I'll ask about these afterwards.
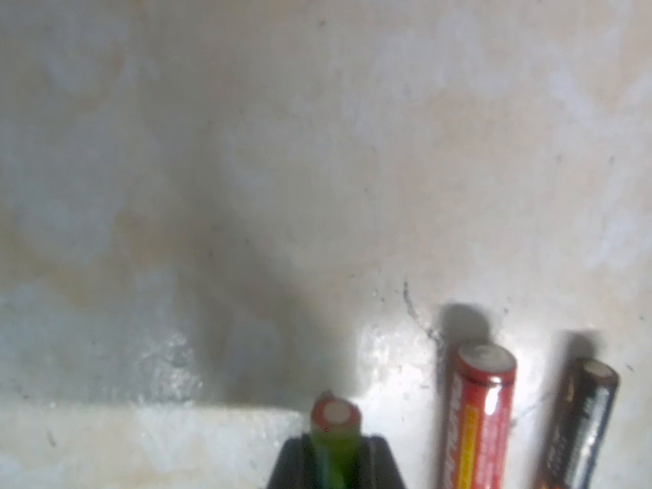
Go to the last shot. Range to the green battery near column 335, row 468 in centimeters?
Roughly 8.6 cm from the viewpoint.
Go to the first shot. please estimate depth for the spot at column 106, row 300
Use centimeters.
I'd estimate 10.0 cm.
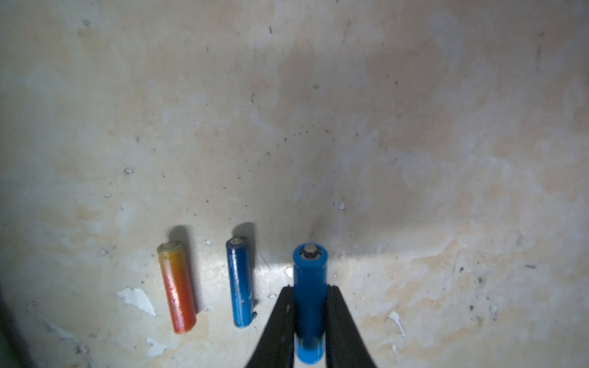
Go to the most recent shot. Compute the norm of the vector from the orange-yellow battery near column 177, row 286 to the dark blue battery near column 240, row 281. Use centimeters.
Estimated: 2.9 cm.
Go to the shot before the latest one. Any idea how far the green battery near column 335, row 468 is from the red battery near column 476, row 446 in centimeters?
3.6 cm
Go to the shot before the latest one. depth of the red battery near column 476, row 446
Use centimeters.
That's 10.2 cm.
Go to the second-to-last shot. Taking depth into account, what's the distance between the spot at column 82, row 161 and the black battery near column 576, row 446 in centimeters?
~12.6 cm
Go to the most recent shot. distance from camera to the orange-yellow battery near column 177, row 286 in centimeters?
About 9.9 cm from the camera.
